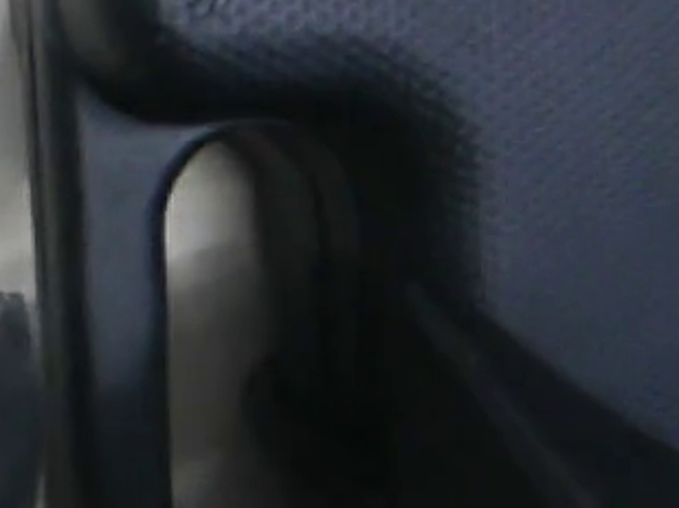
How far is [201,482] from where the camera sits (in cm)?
17.2

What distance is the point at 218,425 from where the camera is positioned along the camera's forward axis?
173mm

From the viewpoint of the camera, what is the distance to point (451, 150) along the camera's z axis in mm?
136

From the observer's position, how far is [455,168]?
0.136 meters
